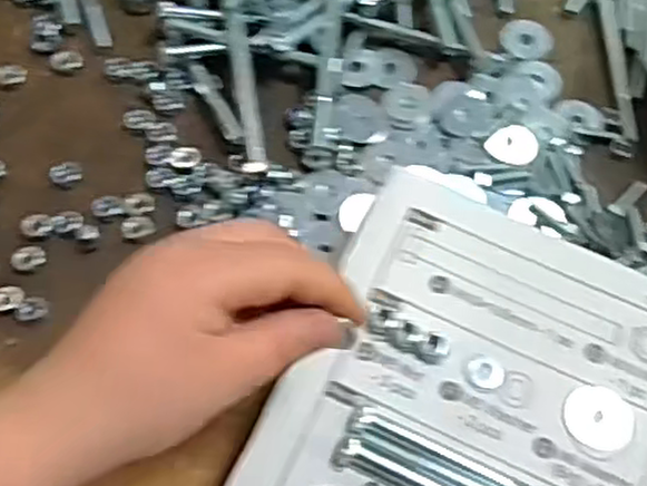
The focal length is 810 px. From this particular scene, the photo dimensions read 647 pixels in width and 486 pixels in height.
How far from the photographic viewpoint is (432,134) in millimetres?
453

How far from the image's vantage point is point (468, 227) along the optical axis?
1.325ft

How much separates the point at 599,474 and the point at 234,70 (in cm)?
27.6

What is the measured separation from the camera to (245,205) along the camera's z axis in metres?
0.434

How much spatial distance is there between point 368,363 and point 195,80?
0.640ft

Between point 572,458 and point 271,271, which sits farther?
point 572,458

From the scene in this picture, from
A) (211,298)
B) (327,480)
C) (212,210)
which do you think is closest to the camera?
(211,298)

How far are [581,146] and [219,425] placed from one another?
24.4cm

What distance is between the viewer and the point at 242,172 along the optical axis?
440 mm

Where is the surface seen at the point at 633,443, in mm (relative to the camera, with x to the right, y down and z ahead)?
(139, 90, 360)

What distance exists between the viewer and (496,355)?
1.240 ft

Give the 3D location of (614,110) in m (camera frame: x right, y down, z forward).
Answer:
(0.165, -0.075, 0.456)

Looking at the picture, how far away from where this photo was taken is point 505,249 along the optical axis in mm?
400

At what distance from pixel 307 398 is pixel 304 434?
0.016 m

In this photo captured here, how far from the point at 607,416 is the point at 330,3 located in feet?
0.876

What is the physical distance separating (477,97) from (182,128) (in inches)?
6.60

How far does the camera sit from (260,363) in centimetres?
27.5

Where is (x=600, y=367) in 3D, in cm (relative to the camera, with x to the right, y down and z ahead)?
(13.0, 5.8, 37.5)

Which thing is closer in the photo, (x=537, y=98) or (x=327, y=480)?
(x=327, y=480)

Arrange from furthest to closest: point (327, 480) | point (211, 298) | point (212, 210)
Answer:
point (212, 210) > point (327, 480) > point (211, 298)

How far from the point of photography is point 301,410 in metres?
0.364

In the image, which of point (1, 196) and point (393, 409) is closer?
point (393, 409)

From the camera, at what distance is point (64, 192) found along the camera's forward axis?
1.467 ft
